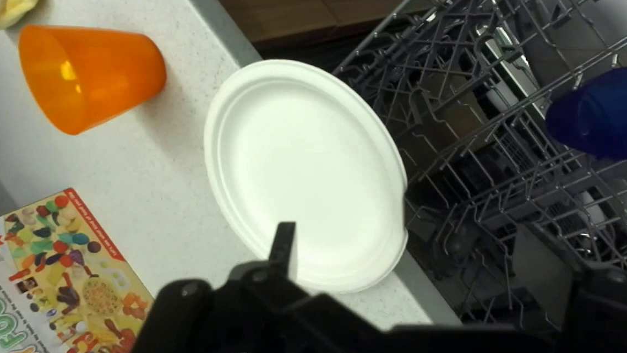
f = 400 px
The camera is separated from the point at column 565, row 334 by 82 millimeters.
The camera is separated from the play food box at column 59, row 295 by 483 millimeters.
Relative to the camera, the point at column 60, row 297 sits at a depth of 484 millimeters.
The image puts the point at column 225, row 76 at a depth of 308 millimeters.
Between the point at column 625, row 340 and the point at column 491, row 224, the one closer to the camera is the point at column 625, row 340.
